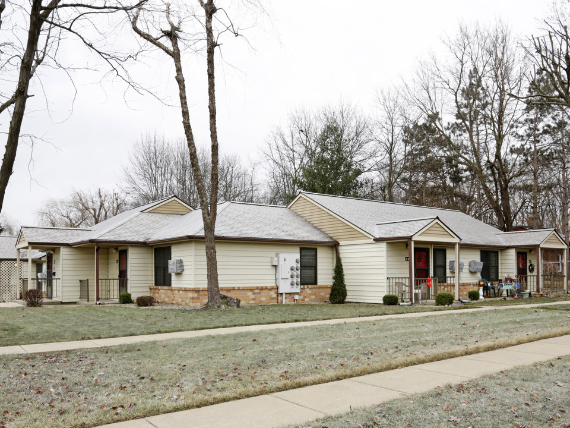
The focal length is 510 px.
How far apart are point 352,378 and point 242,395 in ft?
5.09

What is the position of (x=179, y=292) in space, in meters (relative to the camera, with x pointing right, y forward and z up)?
(-3.92, 19.12, -2.91)

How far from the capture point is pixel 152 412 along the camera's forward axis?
501 centimetres

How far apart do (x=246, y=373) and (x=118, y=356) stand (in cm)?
248

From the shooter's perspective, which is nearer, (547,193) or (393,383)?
(393,383)

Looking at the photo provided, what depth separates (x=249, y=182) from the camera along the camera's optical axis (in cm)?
4546

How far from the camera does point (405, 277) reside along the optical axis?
19.8m

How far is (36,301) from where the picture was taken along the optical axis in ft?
62.9

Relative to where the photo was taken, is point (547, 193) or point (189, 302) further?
point (547, 193)

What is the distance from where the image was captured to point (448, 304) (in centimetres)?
1833

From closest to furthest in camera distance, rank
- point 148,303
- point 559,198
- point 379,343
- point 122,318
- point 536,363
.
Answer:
point 536,363
point 379,343
point 122,318
point 148,303
point 559,198

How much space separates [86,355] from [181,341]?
180cm

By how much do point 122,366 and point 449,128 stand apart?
112 ft

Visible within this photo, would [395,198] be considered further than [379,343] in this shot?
Yes

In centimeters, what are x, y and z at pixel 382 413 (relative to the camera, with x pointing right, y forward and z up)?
(93, 479, -189)

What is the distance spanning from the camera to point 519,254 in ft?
86.0

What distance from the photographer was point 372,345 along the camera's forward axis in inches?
341

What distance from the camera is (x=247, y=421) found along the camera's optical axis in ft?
15.5

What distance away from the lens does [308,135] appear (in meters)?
39.4

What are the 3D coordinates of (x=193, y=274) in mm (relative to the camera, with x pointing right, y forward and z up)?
(-3309, 18523, -2200)

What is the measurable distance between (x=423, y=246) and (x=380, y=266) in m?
2.47

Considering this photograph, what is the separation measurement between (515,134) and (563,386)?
1322 inches

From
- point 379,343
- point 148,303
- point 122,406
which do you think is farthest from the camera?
point 148,303
